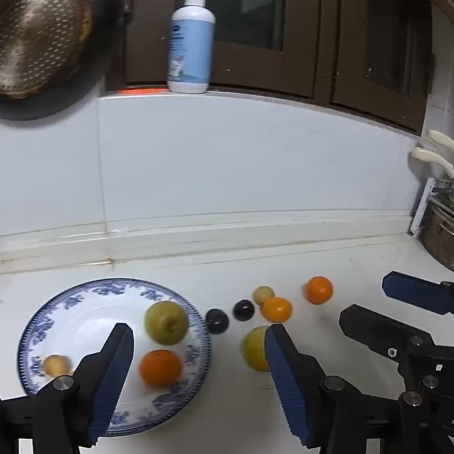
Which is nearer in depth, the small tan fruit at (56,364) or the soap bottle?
small tan fruit
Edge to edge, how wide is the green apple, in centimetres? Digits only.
5
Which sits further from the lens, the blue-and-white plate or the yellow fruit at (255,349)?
blue-and-white plate
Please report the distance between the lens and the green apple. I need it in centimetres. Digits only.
29
